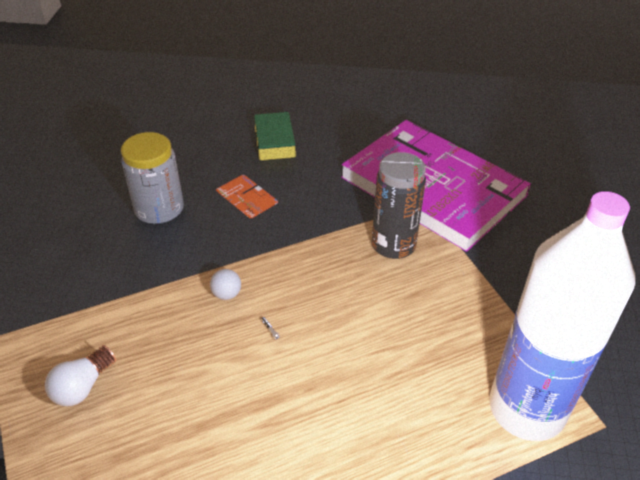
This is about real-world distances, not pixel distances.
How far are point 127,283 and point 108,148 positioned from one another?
0.30 m

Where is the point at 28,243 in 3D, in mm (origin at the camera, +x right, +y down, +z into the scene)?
(-410, 5, 970)

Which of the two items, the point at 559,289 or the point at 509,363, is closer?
the point at 559,289

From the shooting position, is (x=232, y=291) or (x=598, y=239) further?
(x=232, y=291)

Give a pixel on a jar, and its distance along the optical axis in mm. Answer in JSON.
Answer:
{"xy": [152, 177], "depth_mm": 933}

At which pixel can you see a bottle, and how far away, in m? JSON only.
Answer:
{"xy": [563, 321], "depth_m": 0.617}

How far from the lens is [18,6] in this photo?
8.984 ft

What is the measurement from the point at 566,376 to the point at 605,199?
0.631 ft

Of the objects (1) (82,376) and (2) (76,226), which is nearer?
(1) (82,376)

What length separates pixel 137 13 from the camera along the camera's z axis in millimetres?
2855

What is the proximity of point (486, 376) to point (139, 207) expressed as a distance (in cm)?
52.2

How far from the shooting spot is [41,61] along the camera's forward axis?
131.1 cm

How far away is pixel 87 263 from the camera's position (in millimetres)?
944

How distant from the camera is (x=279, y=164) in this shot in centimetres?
109.5

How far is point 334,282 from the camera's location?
36.22 inches

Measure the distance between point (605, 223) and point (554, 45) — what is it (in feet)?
7.69

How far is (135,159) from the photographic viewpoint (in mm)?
917

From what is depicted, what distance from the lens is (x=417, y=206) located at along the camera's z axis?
0.89 metres

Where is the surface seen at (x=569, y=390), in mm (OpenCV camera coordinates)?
(249, 150, 689)
